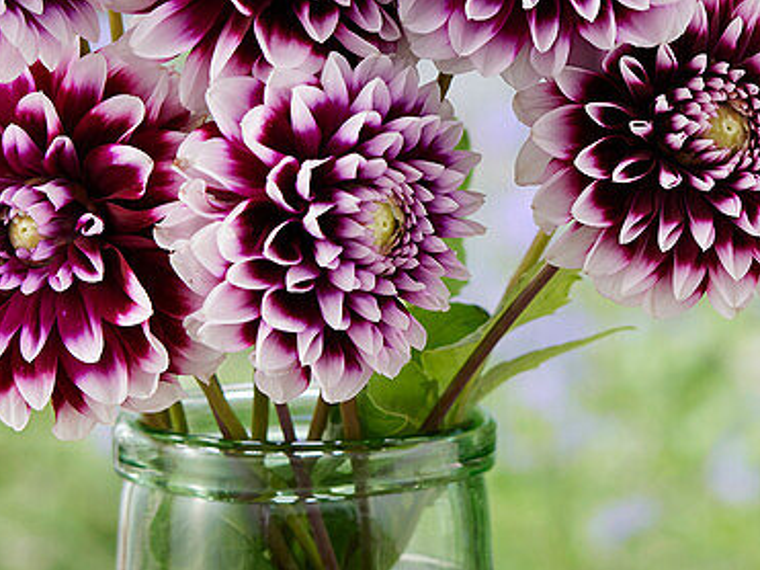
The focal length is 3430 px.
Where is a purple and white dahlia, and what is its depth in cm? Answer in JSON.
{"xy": [44, 242], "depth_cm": 93.7}
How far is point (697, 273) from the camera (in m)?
0.957
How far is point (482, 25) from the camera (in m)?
0.940
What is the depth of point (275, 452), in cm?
100.1
